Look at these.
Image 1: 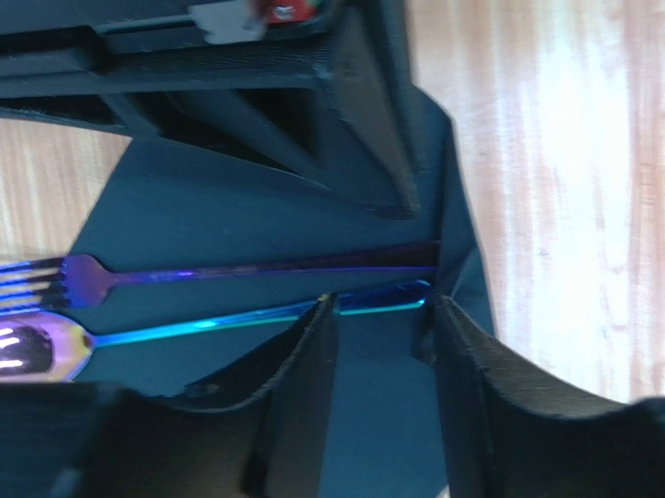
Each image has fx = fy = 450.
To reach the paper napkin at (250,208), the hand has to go left.
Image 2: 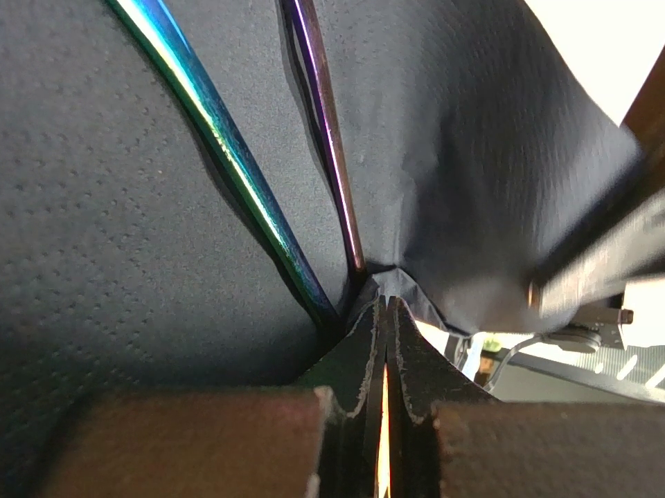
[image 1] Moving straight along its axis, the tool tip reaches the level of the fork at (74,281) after 0.04m.
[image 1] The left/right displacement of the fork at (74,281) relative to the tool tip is 0.14m to the left.
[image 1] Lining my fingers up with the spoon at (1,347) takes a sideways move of 0.16m to the left.
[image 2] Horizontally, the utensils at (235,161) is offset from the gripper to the left.
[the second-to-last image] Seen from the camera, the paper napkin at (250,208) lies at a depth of 0.19m.
